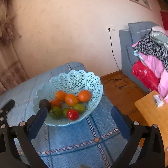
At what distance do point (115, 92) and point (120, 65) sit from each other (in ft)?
2.037

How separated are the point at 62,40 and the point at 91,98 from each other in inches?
40.99

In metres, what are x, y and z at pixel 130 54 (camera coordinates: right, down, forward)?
(0.774, -0.480, 1.080)

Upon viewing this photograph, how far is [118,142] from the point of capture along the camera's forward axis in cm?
12.3

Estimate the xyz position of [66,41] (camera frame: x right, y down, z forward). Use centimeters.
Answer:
(-24.0, -60.9, 99.5)

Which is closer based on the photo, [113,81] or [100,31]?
[100,31]

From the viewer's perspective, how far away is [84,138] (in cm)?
14.9

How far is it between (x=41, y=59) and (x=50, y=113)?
109.8 cm

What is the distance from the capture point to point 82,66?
44.3 centimetres

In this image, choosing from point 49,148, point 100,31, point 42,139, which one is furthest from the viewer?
point 100,31

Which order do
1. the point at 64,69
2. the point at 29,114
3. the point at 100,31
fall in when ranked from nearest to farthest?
1. the point at 29,114
2. the point at 64,69
3. the point at 100,31

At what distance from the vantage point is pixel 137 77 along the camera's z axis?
3.507 ft

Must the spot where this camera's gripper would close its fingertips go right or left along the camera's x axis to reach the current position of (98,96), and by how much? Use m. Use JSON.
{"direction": "right", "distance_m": 0.045}

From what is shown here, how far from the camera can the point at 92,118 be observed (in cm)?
19.0

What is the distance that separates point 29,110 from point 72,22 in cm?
115.2

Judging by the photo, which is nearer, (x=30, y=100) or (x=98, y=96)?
(x=98, y=96)

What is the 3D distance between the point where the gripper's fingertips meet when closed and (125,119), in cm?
7.8

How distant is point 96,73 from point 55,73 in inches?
40.98

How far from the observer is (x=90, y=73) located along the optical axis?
0.264 meters

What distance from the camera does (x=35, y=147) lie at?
137 millimetres

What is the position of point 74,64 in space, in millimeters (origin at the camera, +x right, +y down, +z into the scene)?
(-61, -123, 488)

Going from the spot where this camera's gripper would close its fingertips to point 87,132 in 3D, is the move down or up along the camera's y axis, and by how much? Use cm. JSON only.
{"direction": "down", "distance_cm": 7.6}

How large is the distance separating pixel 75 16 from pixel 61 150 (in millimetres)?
1302

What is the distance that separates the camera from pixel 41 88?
258mm

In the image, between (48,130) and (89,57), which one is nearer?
(48,130)

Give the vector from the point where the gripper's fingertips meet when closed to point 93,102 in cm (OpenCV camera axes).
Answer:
(3.4, 1.1, 7.8)

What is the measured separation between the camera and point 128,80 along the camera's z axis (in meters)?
1.318
